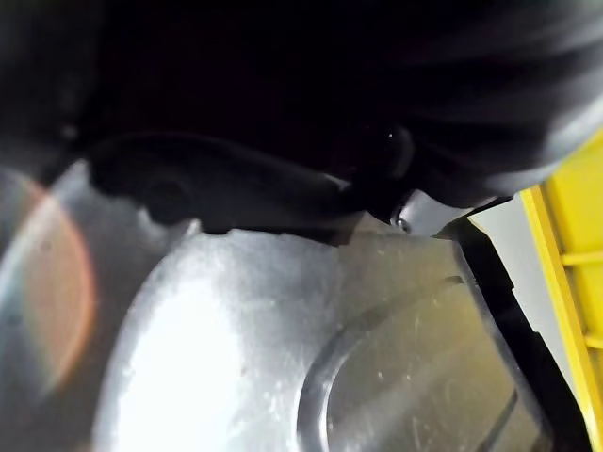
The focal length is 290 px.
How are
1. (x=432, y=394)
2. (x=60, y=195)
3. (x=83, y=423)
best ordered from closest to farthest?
(x=83, y=423) < (x=60, y=195) < (x=432, y=394)

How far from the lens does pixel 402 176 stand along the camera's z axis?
81 millimetres

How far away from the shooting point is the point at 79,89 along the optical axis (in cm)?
7.8

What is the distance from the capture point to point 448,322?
0.372 ft

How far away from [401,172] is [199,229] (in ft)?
0.193

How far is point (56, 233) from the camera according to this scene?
0.079 meters

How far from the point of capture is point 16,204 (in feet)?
0.269

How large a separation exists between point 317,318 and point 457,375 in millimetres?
151

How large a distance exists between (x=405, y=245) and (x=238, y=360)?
0.075 meters

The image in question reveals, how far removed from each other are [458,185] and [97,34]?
0.315 ft

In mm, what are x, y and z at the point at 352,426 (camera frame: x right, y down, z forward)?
(12, 48, 78)

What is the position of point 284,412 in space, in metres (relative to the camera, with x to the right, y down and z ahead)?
(-0.006, 0.043, 0.074)

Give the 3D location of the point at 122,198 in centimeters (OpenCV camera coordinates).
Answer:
(-5.2, -1.3, 8.4)

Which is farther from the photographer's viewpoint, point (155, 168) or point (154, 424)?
point (155, 168)

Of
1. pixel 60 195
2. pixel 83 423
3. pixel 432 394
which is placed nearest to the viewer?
pixel 83 423

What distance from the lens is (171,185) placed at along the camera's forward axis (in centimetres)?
8.5

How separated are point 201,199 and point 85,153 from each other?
0.035m

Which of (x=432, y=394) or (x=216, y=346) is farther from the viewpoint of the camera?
(x=432, y=394)

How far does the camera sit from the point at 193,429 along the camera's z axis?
0.210 feet

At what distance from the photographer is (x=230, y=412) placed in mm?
69

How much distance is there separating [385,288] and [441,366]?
3.8 cm

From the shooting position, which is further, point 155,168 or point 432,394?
point 432,394

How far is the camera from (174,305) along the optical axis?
0.075 metres
